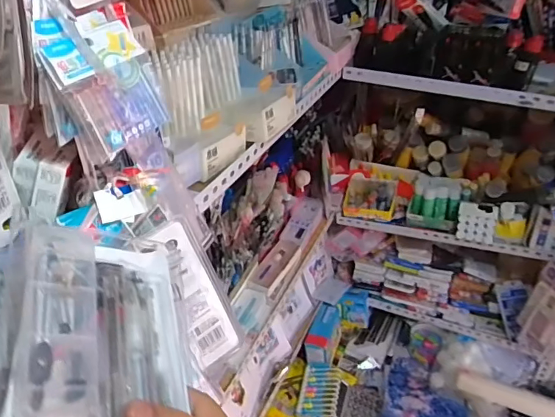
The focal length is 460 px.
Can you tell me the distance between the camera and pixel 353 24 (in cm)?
107.1

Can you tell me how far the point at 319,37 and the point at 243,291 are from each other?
58.6 centimetres

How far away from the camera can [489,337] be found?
1337 millimetres

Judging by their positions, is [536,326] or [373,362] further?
[373,362]

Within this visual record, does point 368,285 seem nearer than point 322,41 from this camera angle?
No

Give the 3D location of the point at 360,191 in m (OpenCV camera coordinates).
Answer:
(0.226, -0.047, 1.285)

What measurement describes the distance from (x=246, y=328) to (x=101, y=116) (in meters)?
0.704

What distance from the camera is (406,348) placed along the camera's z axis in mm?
1383

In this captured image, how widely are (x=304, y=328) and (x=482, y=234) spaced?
0.548 m

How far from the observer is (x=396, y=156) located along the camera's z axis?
1.250 meters

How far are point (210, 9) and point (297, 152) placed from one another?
0.540 meters

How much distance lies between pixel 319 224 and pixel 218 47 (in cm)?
64.0

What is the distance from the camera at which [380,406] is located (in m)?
1.254

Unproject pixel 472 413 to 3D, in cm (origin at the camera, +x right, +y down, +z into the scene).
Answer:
(48.9, 51.7, 118.4)

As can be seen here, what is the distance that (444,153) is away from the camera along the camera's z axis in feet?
3.925

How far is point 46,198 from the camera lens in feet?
1.308

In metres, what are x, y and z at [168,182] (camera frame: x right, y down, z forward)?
(-0.118, -0.028, 0.493)

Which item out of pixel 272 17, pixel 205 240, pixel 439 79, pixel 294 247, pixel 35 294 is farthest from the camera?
pixel 294 247

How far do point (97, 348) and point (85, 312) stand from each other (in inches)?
1.02

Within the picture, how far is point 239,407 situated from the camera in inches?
42.00

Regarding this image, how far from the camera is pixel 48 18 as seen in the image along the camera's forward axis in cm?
32.2

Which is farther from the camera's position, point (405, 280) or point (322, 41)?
point (405, 280)

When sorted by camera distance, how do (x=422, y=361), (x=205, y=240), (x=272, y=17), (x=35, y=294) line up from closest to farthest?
(x=35, y=294)
(x=205, y=240)
(x=272, y=17)
(x=422, y=361)
